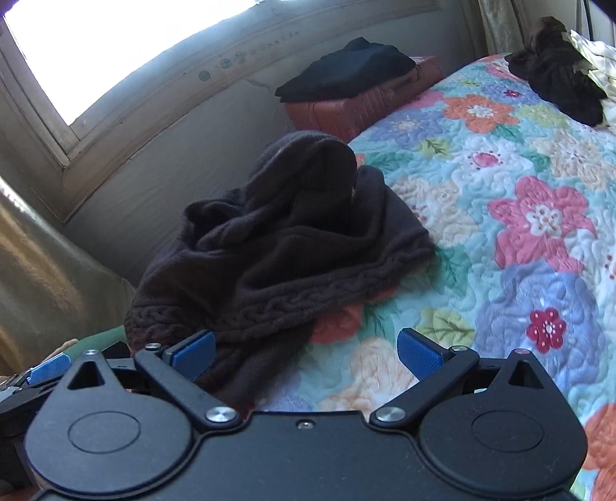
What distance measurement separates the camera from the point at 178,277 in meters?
0.320

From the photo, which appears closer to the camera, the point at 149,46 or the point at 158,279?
the point at 158,279

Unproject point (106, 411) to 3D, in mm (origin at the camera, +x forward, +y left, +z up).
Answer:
(49, 46, -33)

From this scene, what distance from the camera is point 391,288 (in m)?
0.308

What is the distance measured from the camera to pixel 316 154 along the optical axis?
32.0 centimetres

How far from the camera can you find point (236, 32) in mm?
584

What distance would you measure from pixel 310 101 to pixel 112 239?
653 mm

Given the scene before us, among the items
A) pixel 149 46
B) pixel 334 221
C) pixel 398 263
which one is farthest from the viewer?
pixel 149 46

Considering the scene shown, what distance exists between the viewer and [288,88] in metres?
0.657

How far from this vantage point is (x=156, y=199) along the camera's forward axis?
70.6 centimetres

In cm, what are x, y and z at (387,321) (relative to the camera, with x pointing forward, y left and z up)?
(28.8, -8.7, -5.6)

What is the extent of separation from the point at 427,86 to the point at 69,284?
1.031m

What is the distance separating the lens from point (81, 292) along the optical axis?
1.749 ft

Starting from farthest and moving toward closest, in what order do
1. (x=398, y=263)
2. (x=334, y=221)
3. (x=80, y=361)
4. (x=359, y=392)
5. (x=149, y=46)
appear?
(x=149, y=46) > (x=334, y=221) > (x=398, y=263) > (x=359, y=392) > (x=80, y=361)

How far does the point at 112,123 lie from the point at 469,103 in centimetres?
85.3

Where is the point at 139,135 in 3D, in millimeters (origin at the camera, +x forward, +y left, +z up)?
(601, 430, 344)

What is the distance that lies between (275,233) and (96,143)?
61.0 cm

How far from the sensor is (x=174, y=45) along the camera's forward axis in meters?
0.529

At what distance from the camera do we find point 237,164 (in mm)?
779

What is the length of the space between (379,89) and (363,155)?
0.228m

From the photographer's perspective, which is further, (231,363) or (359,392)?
(231,363)

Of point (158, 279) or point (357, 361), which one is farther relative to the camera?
point (158, 279)

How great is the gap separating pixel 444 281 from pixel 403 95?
53.3cm
